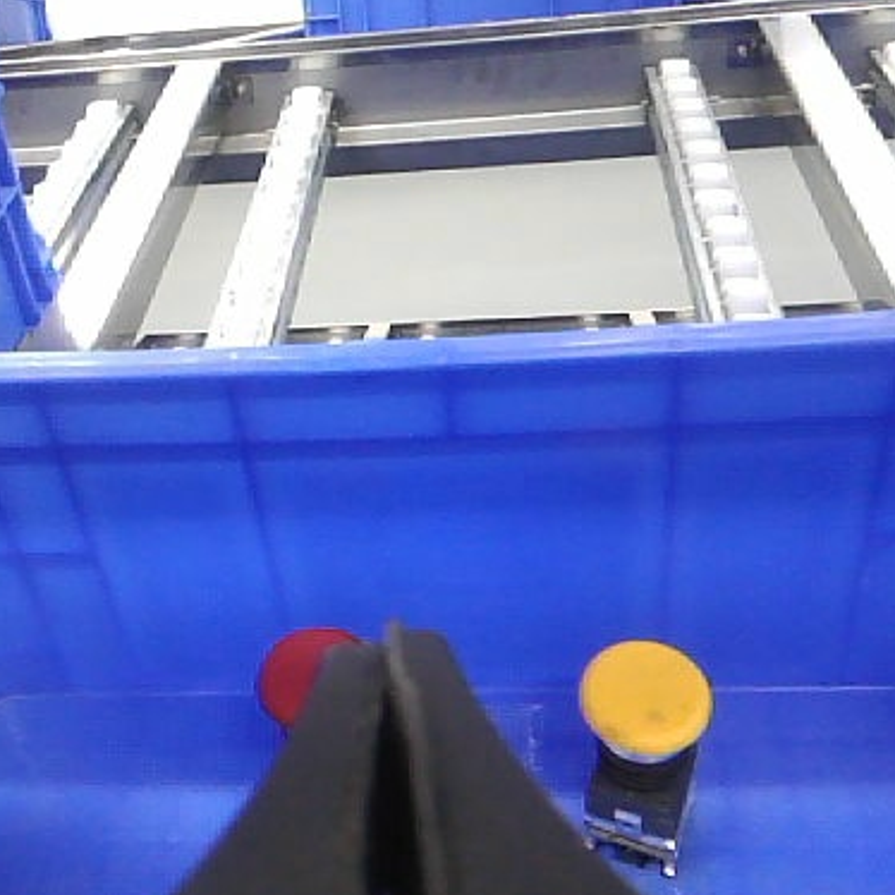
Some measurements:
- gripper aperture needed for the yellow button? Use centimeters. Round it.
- 4cm.
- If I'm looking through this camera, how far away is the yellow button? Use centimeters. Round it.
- 36cm.
